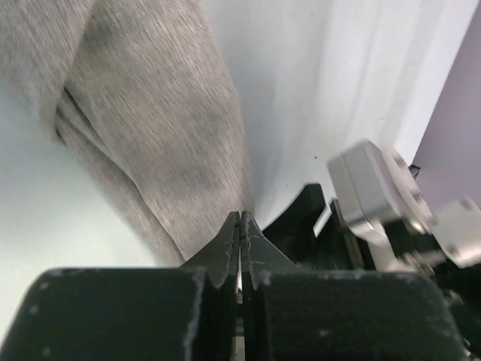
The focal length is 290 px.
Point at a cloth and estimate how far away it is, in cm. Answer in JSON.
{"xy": [124, 80], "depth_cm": 11.7}
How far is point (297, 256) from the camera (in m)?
0.22
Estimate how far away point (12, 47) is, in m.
0.09
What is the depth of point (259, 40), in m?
0.19
